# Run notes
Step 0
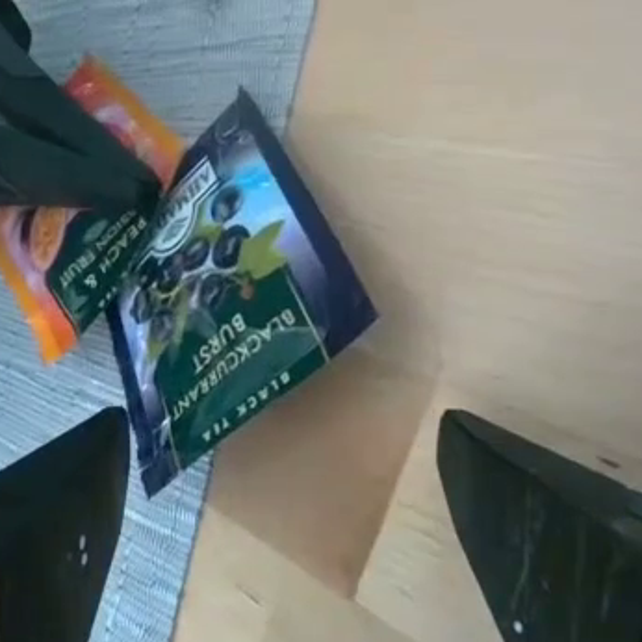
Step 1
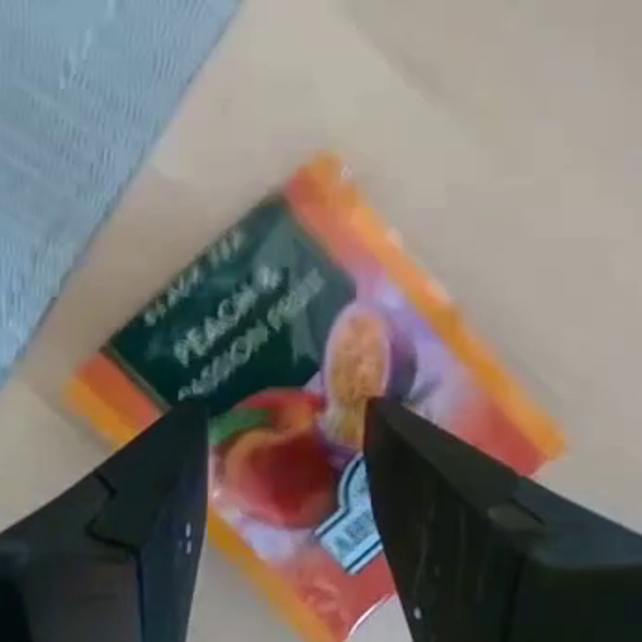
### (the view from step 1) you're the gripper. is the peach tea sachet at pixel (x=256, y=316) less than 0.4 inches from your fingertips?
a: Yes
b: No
b

